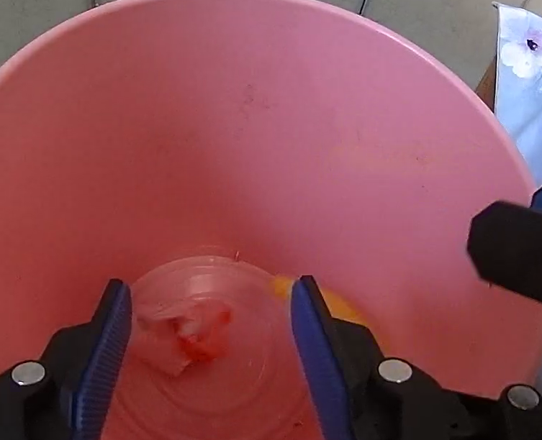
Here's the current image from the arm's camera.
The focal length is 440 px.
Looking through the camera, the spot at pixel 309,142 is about 260 millimetres away.
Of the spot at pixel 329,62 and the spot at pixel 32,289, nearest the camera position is the spot at pixel 32,289.
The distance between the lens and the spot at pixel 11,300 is 141 millimetres.
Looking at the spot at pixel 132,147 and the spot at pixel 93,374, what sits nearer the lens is the spot at pixel 93,374.
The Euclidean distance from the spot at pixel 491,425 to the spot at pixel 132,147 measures 221 millimetres.
